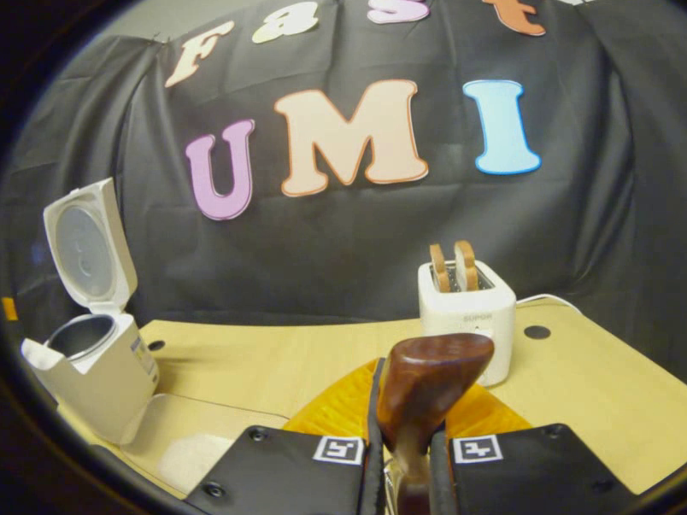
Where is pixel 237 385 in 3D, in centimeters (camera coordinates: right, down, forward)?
(-21.0, 26.0, 42.7)

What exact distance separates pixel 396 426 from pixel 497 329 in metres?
0.277

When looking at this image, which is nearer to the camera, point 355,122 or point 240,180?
point 355,122

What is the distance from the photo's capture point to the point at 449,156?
1.882ft

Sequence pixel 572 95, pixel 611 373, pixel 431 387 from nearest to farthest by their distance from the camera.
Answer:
pixel 431 387
pixel 611 373
pixel 572 95

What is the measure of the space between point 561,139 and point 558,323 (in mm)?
528

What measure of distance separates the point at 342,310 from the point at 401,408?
669mm

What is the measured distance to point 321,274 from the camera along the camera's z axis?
714 millimetres

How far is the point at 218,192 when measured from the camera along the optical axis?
2.330ft

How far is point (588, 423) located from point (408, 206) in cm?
61.0

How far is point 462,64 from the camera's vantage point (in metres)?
0.508

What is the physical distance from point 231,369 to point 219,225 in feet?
1.458

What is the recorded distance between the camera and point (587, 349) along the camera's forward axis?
0.316 metres

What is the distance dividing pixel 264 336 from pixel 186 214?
1.546ft

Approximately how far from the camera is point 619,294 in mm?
500

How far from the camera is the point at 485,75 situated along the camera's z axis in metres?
0.499

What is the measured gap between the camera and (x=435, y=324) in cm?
31.7

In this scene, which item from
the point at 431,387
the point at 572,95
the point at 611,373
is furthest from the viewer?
the point at 572,95

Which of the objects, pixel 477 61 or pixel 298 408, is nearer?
pixel 298 408

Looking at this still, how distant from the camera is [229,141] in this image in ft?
2.195

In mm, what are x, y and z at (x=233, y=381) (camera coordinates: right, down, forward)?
(-222, 259, 441)

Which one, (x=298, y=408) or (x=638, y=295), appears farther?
(x=638, y=295)

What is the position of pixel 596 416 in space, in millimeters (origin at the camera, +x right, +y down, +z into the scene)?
(307, 250, 178)
